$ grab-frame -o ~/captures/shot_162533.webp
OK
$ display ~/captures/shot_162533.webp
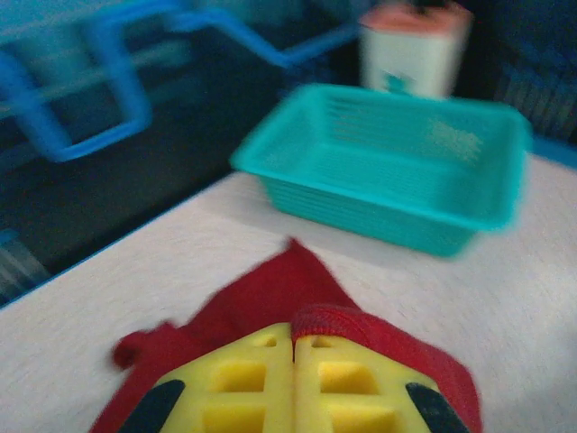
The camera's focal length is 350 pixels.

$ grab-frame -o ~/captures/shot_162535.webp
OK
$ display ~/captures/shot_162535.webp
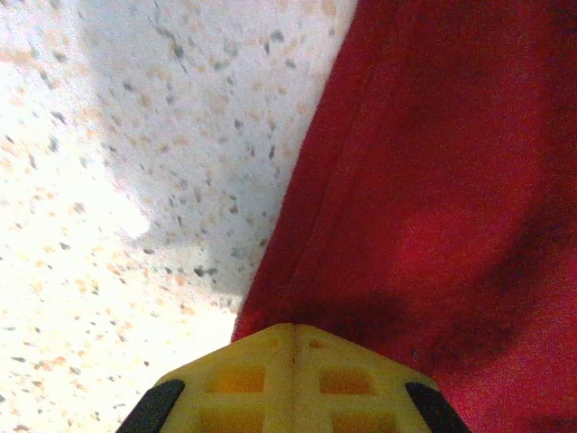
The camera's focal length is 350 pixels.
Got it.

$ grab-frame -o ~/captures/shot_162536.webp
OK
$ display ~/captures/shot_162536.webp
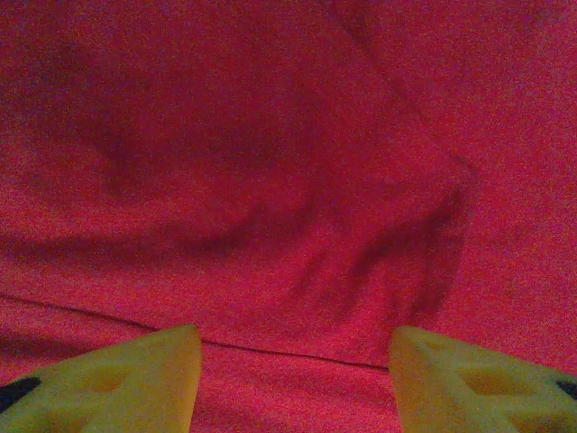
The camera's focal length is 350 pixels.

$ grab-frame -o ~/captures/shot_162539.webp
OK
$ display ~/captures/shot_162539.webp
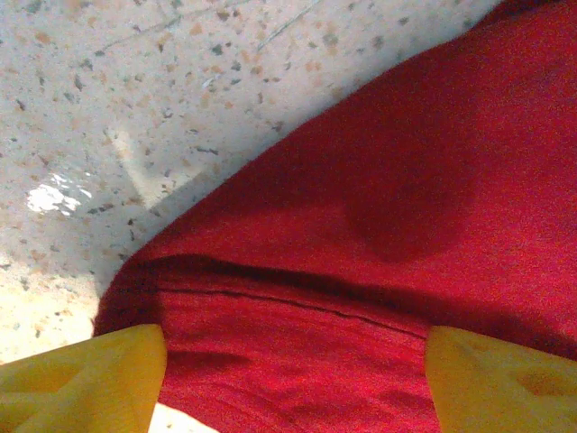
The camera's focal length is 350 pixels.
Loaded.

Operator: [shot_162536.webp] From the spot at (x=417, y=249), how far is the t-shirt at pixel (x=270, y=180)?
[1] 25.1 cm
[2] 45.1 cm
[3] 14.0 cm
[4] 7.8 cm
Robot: [4] 7.8 cm
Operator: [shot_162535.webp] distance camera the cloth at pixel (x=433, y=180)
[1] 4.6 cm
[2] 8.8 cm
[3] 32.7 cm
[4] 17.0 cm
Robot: [2] 8.8 cm
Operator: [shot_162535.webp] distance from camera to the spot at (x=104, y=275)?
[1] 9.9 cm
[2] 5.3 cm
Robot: [1] 9.9 cm
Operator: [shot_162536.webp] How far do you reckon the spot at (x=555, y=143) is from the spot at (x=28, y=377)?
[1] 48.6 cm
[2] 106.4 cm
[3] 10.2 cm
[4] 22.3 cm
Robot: [4] 22.3 cm
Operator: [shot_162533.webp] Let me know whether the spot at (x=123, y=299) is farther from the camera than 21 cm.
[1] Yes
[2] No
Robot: [1] Yes
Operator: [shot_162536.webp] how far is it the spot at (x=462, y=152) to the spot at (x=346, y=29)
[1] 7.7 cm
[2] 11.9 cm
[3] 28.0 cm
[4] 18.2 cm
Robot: [1] 7.7 cm
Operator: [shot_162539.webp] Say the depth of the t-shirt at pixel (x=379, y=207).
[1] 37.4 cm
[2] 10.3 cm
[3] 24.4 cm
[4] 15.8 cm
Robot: [2] 10.3 cm
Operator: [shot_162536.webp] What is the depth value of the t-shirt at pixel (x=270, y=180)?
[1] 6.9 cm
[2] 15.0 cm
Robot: [2] 15.0 cm
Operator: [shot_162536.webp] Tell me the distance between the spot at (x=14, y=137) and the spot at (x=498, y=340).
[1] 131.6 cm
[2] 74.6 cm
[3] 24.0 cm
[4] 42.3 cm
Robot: [3] 24.0 cm
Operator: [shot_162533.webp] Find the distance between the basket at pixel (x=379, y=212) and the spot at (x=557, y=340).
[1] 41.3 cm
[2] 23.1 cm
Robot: [2] 23.1 cm
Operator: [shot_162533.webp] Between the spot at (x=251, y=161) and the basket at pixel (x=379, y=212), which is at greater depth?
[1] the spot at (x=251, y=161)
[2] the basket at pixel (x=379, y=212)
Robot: [1] the spot at (x=251, y=161)
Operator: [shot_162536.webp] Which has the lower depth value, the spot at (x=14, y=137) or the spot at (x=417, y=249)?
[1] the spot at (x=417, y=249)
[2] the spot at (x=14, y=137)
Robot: [2] the spot at (x=14, y=137)
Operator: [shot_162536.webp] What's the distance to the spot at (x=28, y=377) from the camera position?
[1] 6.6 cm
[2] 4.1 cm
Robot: [1] 6.6 cm
